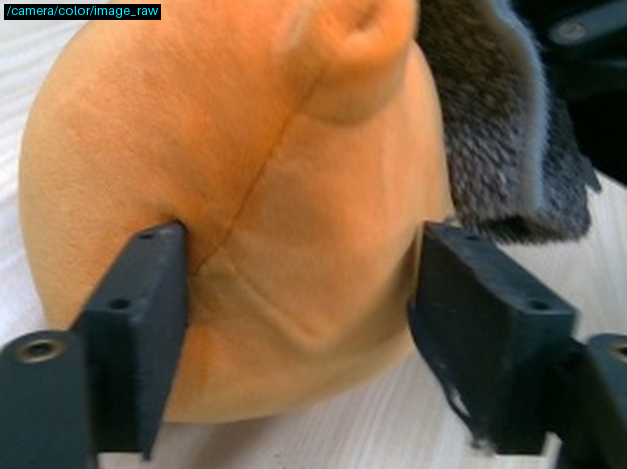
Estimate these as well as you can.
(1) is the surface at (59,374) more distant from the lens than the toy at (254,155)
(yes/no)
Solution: No.
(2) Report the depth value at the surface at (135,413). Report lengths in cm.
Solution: 7.1
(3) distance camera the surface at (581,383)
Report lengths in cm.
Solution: 7.0
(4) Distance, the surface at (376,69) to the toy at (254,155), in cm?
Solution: 2.3
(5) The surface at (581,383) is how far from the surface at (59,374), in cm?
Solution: 6.7
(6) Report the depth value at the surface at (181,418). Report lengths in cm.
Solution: 12.2
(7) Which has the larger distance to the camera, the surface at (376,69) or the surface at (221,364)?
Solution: surface at (221,364)
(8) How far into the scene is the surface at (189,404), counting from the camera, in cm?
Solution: 10.7
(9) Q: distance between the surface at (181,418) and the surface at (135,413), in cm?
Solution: 5.5
